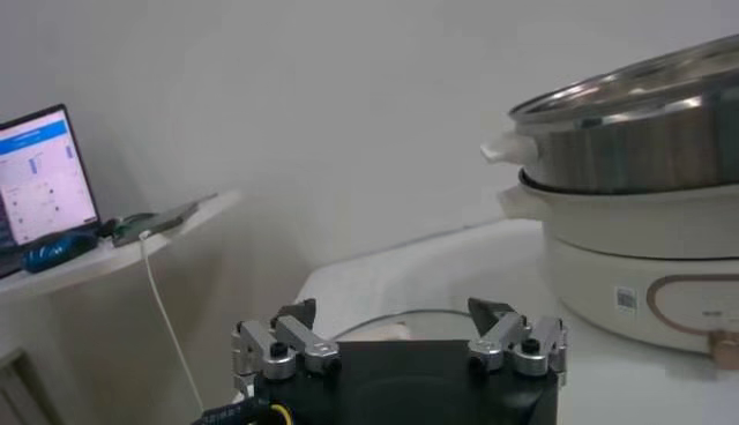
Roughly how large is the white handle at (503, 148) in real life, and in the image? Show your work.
Actual span ≈ 5.8 cm
Endpoints: (480, 148), (536, 148)
Apparent span = 536 − 480 = 56 px
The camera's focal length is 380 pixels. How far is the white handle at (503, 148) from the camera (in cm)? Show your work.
Distance = focal length × actual span ÷ apparent span = 380 × 5.8 ÷ 56 = 39.4 cm
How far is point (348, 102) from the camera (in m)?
0.70
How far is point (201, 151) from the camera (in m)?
0.77
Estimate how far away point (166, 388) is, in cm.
95.8
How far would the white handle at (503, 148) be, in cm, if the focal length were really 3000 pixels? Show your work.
Distance = focal length × actual span ÷ apparent span = 3000 × 5.8 ÷ 56 = 310.7 cm
